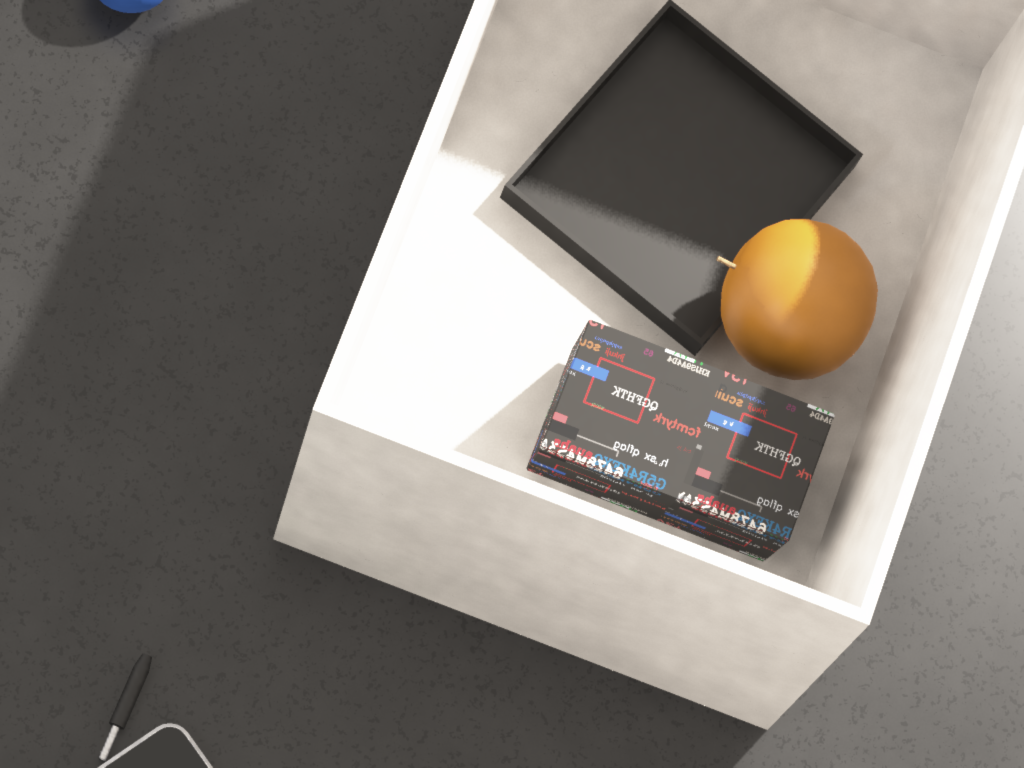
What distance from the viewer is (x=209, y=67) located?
1.925m

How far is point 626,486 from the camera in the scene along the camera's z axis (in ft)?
5.998

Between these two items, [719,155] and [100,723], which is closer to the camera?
[100,723]

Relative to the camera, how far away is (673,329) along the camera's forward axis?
6.244 feet

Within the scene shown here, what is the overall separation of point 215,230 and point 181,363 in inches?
2.84

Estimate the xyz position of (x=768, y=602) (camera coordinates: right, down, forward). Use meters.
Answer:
(0.113, 0.097, 1.675)

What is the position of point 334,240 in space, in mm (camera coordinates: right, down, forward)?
(-89, -72, 1907)

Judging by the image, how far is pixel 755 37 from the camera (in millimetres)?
1968

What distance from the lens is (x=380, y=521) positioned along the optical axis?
5.796 ft

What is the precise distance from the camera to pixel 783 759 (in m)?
1.859

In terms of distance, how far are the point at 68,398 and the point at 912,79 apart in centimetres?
47.0

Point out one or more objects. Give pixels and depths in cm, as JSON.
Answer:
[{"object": "box", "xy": [680, 441], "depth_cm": 181.5}, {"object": "tray", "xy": [677, 172], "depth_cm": 193.7}]

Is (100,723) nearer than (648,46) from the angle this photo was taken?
Yes

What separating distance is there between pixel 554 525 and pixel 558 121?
325 millimetres

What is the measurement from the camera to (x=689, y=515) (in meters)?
1.840

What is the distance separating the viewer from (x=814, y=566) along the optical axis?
187.8 centimetres

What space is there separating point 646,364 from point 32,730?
0.342m
